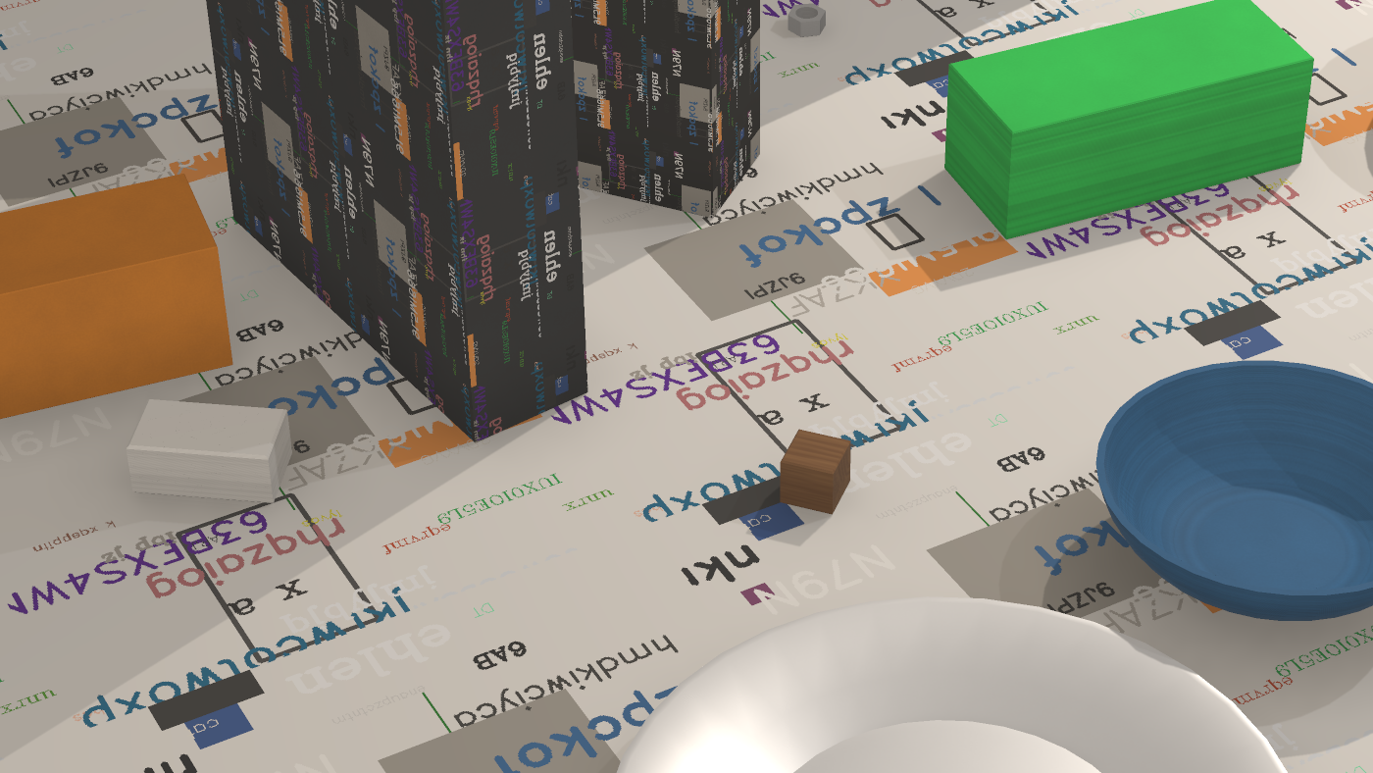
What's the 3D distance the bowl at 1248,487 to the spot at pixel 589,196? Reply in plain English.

I'd say 34 centimeters.

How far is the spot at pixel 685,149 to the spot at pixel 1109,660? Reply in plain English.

About 34 centimeters.

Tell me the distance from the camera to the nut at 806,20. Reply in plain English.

Roughly 149 centimeters.

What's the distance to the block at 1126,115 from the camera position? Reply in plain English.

The camera is 134 centimeters from the block at 1126,115.

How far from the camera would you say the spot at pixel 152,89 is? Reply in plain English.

I'd estimate 146 centimeters.

